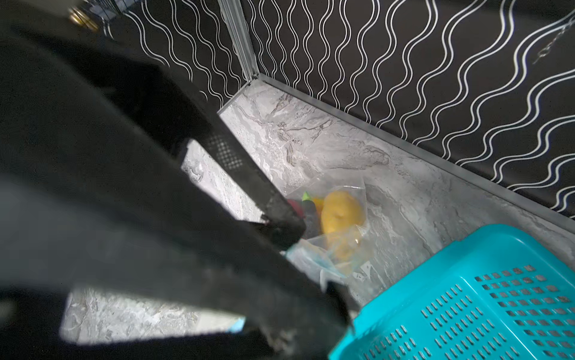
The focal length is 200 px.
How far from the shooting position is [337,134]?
0.448 meters

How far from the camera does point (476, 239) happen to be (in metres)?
0.227

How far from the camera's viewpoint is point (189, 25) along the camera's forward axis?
0.452 metres

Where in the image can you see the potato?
[340,211]

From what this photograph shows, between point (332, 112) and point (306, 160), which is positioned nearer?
point (306, 160)

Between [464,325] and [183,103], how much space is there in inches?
16.18

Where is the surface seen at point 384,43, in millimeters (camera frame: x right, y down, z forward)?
(181, -207, 340)

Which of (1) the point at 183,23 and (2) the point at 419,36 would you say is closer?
(2) the point at 419,36

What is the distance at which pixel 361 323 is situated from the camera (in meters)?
0.213

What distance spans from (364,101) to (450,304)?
36.3 centimetres

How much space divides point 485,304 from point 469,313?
0.081ft

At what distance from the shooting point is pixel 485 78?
282 millimetres

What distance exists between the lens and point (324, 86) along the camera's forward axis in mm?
495

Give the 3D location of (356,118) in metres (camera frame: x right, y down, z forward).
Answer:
(0.188, -0.125, 0.479)

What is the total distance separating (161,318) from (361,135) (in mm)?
502

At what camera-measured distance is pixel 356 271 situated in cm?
32.4

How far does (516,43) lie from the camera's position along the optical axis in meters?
0.243

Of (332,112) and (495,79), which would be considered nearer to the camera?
(495,79)
